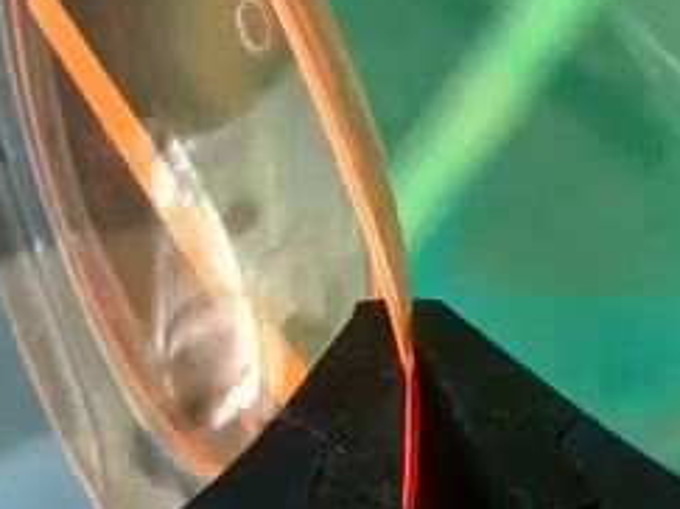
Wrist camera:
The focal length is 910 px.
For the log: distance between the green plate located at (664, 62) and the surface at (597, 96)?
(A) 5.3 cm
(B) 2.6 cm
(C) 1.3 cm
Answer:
(C) 1.3 cm
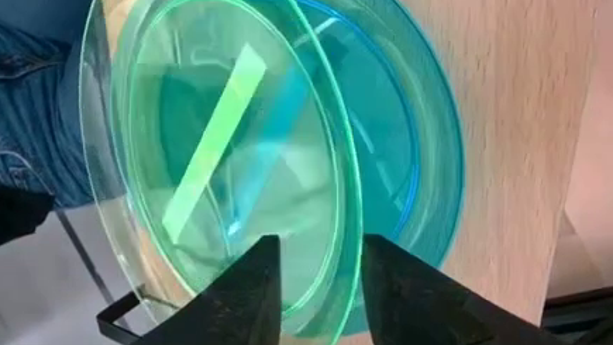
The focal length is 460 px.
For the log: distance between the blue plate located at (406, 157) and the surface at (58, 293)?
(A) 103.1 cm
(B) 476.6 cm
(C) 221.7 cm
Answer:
(C) 221.7 cm
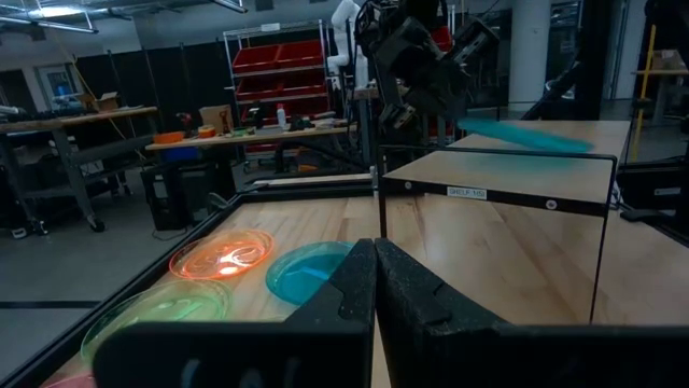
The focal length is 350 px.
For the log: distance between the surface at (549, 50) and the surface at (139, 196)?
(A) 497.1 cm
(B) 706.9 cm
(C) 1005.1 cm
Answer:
(A) 497.1 cm
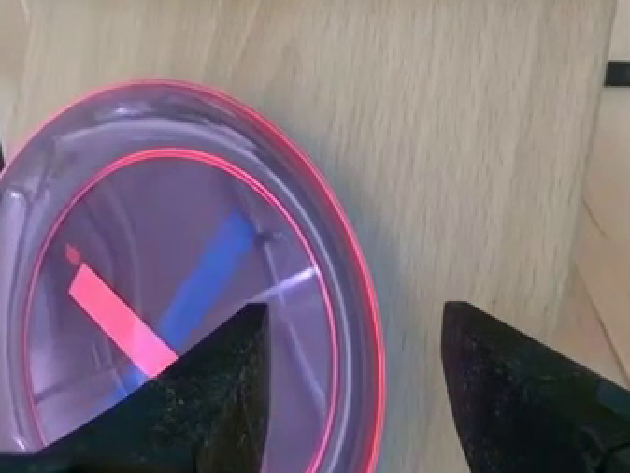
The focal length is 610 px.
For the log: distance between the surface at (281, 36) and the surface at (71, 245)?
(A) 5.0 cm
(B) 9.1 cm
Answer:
(B) 9.1 cm
